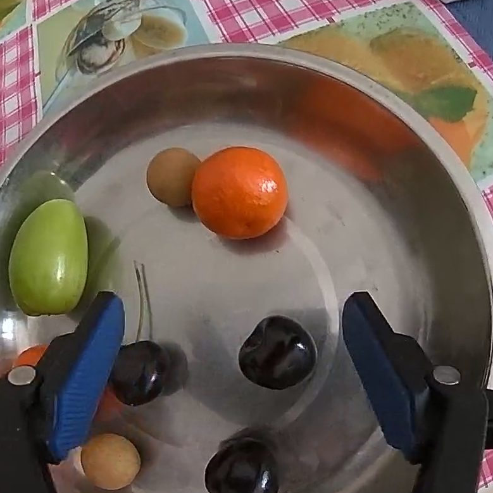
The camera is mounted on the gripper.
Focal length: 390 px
If the large green fruit @ <47, 266> rolls and bumps the small dark fruit @ <142, 364>, does the small dark fruit @ <142, 364> get pushed right or left as the camera sees it?
A: left B: right
Answer: B
If the image were wrongly displayed as its mirror image, which way would one look from the large green fruit @ <47, 266> to find the orange @ <237, 189>, right or left?
A: left B: right
Answer: A
If objects were handed over in order from the top of the image to the bottom, which of the large green fruit @ <47, 266> or the orange @ <237, 189> would be handed over first?
A: the orange B: the large green fruit
Answer: A
If a wiper moved rightward across the whole photo, which would it pass later, the small dark fruit @ <142, 364> or the orange @ <237, 189>?
A: the orange B: the small dark fruit
Answer: A
With the gripper at the image centre, which of its sides is more likely to bump the steel bowl @ <385, 215>, left or right?
A: left B: right
Answer: B
